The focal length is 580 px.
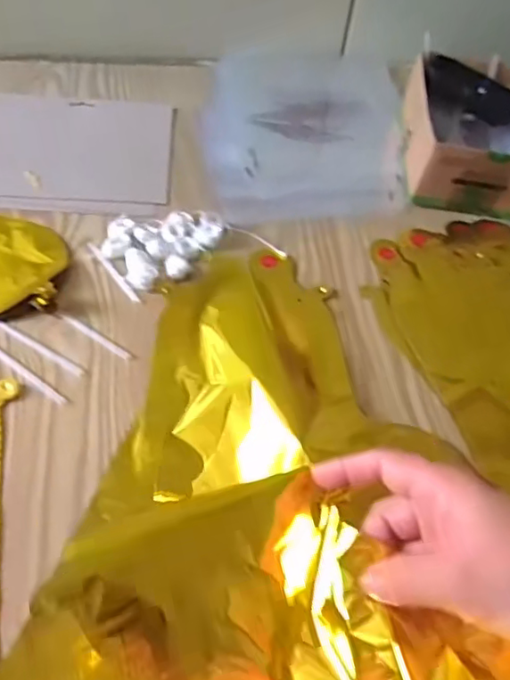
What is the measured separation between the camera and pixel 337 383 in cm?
42.2

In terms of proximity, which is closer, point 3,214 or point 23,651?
point 23,651

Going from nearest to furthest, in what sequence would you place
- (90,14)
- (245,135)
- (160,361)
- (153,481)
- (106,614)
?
1. (106,614)
2. (153,481)
3. (160,361)
4. (245,135)
5. (90,14)

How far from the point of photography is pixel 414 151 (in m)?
0.612

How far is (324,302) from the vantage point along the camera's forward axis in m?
0.490

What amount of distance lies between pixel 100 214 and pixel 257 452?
28.7 centimetres

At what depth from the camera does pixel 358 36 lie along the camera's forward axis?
0.741 metres

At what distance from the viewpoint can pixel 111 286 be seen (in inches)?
19.01

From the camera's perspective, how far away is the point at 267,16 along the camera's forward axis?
0.709 meters

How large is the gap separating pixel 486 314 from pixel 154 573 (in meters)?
0.348

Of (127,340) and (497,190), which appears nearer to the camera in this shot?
(127,340)

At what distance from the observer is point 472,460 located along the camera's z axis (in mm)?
417

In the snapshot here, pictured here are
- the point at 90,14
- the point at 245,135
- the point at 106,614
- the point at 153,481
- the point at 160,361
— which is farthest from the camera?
the point at 90,14

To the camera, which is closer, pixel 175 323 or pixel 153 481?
pixel 153 481

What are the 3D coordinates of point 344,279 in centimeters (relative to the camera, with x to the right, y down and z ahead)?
(7.9, -5.3, 51.5)

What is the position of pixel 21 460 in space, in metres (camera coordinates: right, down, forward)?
(-0.153, 0.079, 0.382)

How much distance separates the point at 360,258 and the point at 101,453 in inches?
11.33

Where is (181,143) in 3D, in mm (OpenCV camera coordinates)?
(-78, -209, 618)

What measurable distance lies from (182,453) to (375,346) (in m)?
0.184

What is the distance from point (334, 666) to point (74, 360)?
0.271 metres

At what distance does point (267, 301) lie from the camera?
0.456 meters

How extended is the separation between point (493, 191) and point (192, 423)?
0.380 metres

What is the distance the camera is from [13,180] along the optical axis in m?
0.555
